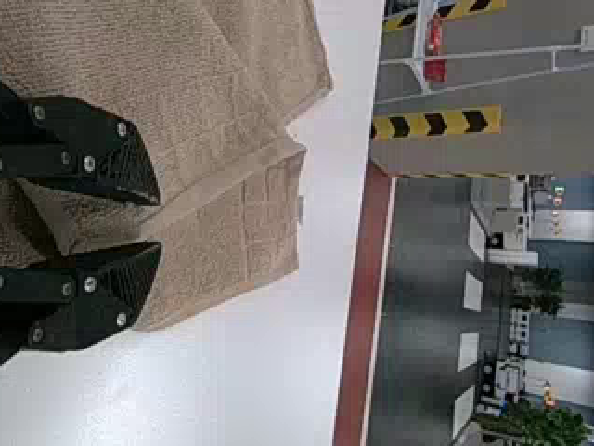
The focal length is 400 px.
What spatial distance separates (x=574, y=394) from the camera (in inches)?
457.92

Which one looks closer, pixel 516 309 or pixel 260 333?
pixel 260 333

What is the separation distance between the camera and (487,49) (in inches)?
78.13

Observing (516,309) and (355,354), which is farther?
(516,309)

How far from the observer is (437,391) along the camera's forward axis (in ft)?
15.495

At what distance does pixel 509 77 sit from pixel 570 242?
42.265 feet

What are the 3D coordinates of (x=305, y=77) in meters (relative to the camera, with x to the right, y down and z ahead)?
(0.007, -0.130, 0.358)

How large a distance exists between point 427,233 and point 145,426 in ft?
13.429

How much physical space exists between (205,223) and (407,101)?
2.057 metres

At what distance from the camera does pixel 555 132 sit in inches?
74.25

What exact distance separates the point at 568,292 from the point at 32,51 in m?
14.699

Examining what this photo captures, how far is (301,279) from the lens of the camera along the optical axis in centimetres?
39.1

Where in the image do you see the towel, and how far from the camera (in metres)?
(221,84), 0.269 metres

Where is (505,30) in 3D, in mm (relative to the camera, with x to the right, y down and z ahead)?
(1027, -946, 1960)

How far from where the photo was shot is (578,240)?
1213.3 centimetres

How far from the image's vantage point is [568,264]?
1219.4 cm

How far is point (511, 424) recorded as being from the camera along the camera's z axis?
23.471 feet
